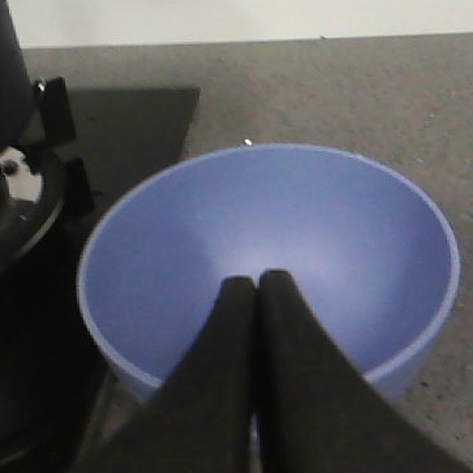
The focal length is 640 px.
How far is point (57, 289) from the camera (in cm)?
34.2
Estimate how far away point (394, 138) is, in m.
0.45
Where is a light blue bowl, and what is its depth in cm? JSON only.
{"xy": [365, 244], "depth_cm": 31.6}
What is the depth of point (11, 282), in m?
0.35
